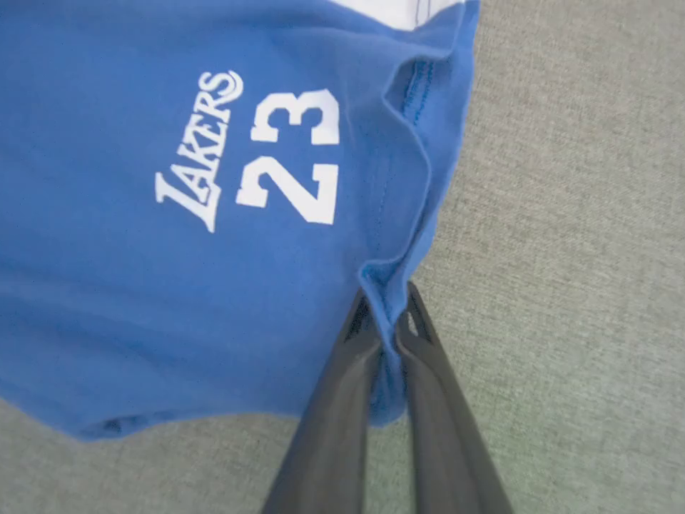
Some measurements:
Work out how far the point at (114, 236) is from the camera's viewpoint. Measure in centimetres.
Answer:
Close to 11.4 cm.
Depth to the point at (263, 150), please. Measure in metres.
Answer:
Looks like 0.114 m.
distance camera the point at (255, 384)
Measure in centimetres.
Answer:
10.2 cm, roughly.
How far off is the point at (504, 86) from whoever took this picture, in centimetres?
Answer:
Somewhere near 11.9 cm.
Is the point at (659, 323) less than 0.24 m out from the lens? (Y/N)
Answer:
Y.
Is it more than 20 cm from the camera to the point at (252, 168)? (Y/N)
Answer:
N.
